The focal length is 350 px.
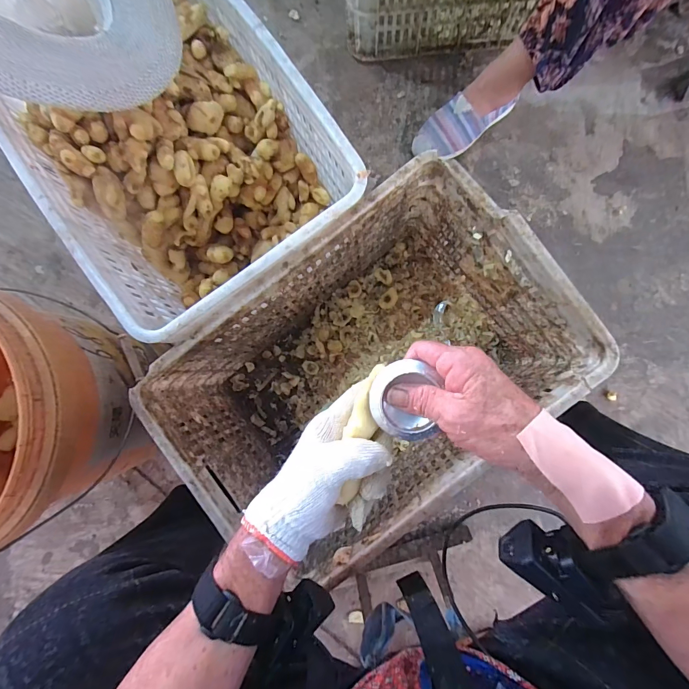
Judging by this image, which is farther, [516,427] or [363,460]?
[363,460]

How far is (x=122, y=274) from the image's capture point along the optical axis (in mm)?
507

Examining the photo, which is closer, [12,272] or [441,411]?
[441,411]

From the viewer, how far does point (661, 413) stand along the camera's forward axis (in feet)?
2.224

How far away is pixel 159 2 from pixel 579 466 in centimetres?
73.9

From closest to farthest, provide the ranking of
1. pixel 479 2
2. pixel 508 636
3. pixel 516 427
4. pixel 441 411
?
pixel 516 427 → pixel 441 411 → pixel 508 636 → pixel 479 2

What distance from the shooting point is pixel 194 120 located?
53.8 cm

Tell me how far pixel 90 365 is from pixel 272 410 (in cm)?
32.1

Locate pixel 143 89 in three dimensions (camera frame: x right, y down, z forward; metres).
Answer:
(-0.267, -0.339, 0.465)

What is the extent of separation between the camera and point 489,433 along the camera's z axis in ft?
0.739

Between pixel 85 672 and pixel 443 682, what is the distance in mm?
275

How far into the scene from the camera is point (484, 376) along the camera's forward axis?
9.38 inches

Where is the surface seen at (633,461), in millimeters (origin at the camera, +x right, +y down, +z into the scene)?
(313, 126, 378)

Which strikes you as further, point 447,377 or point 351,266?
point 351,266

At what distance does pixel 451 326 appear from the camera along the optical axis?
2.142ft

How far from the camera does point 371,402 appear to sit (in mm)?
275

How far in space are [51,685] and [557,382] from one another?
0.560 metres

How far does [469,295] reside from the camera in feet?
2.076

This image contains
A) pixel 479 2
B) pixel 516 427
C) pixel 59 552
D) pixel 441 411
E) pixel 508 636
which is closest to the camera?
pixel 516 427

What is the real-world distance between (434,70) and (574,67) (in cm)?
30.2

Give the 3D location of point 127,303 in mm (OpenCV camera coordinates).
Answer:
(-281, -53, 452)

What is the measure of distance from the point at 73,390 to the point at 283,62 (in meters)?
0.479

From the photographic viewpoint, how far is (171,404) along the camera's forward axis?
1.641 ft
